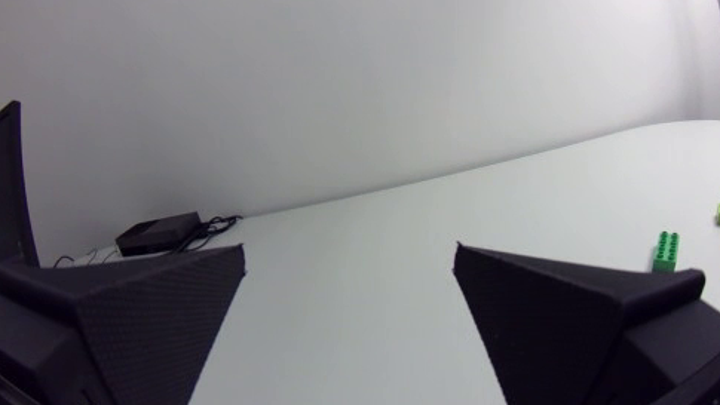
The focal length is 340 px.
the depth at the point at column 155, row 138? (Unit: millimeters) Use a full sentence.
The point at column 155, row 138 appears at a camera distance of 766 millimeters.
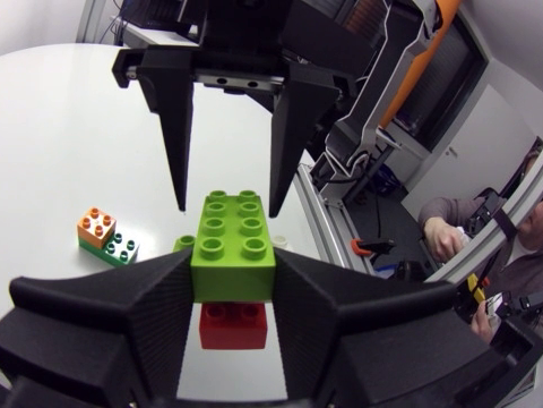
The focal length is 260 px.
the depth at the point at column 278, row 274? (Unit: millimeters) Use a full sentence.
The point at column 278, row 274 appears at a camera distance of 91 millimeters.
